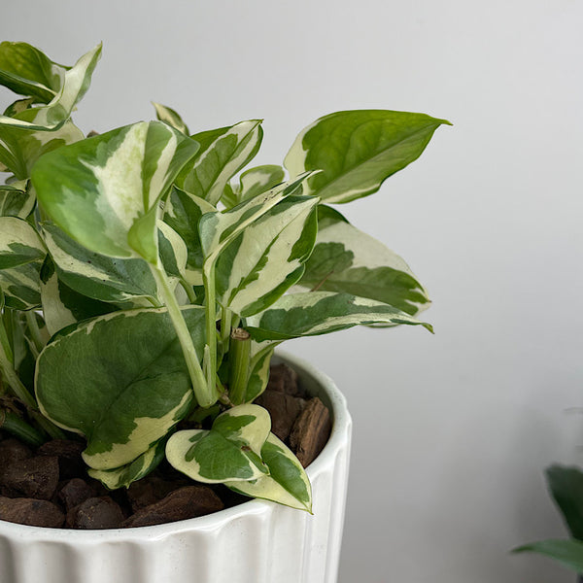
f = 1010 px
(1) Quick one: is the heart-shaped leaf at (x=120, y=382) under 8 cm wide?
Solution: yep
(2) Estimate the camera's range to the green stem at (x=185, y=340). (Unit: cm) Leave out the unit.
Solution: 33.8
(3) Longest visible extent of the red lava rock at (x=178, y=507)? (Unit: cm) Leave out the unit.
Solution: 3.4
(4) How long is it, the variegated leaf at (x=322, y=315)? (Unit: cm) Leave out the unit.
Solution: 7.0
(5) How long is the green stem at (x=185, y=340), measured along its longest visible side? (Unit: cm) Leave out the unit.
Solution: 5.1
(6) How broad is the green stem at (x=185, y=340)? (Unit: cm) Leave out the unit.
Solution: 0.4
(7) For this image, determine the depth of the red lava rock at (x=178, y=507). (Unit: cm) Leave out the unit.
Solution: 35.7
